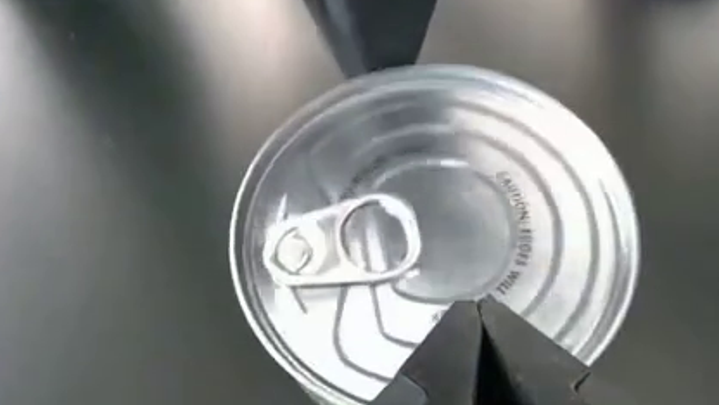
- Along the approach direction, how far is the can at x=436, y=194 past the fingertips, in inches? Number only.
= 0.7
